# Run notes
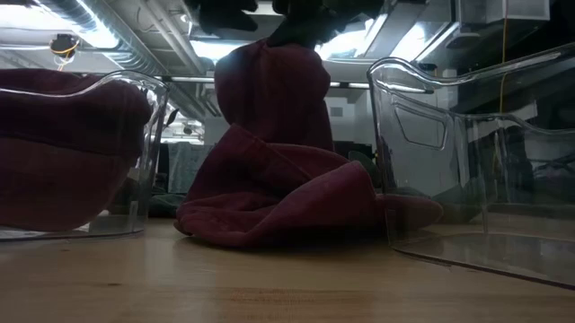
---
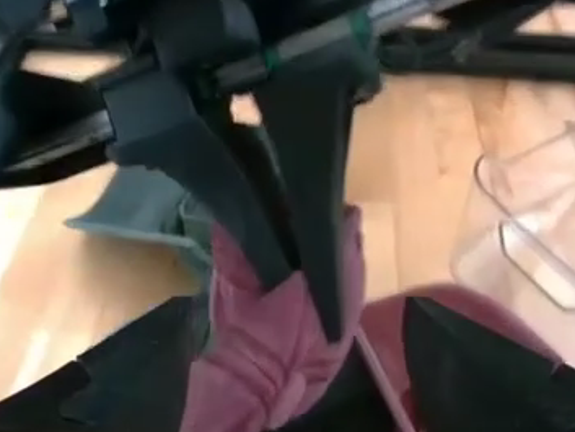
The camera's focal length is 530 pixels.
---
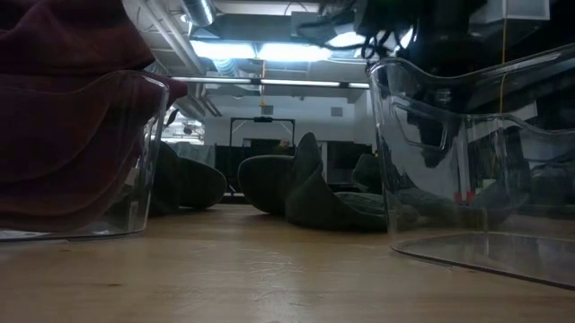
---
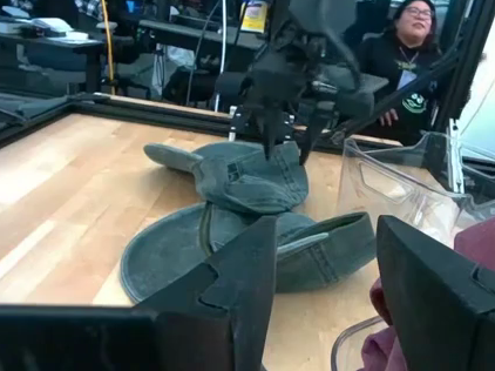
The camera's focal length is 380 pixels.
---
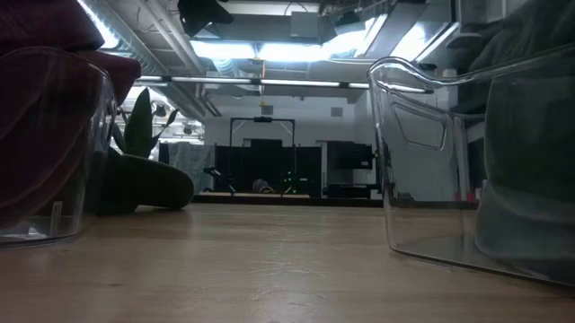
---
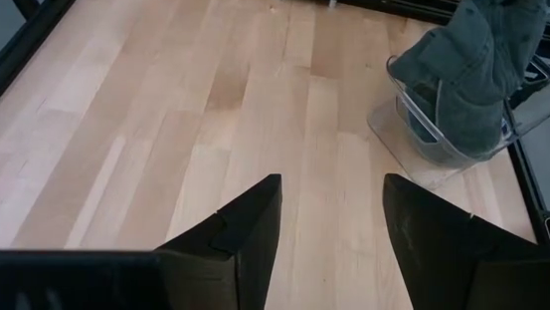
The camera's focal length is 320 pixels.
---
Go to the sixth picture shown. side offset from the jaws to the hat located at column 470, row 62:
16.4cm right
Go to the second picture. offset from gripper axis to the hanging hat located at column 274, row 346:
0.4cm left, 2.6cm down
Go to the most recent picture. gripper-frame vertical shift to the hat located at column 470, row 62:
1.2cm up
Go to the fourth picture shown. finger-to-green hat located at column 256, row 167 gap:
36.9cm
